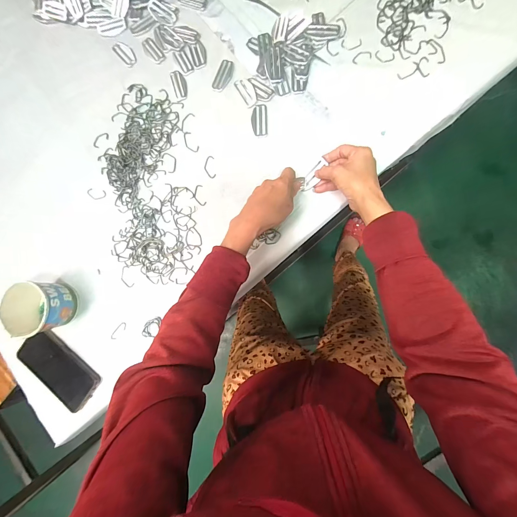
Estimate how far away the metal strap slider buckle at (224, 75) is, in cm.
48.1
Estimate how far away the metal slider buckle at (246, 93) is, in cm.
46.8
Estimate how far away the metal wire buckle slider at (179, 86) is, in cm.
49.6
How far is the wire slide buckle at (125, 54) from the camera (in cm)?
51.8
